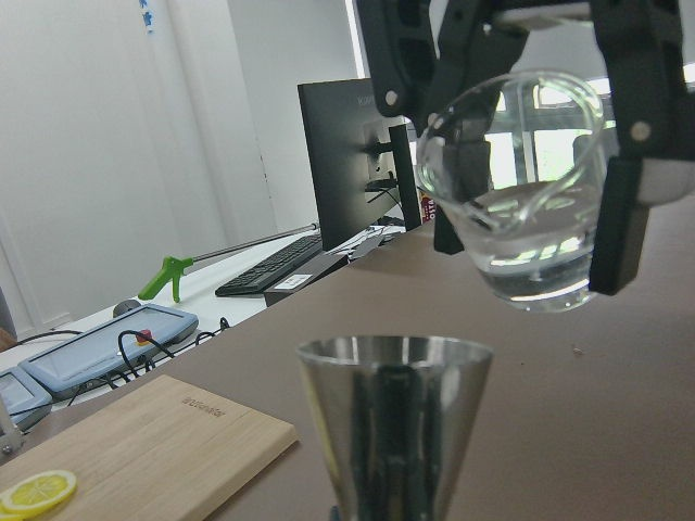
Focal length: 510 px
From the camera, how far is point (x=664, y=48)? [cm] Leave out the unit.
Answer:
11.6
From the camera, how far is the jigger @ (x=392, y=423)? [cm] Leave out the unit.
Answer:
10.2
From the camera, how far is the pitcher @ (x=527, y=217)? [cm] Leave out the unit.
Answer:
13.8
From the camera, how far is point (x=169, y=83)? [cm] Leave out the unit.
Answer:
249.0
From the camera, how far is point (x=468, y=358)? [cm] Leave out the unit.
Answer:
11.5
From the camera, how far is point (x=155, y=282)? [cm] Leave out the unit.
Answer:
121.6
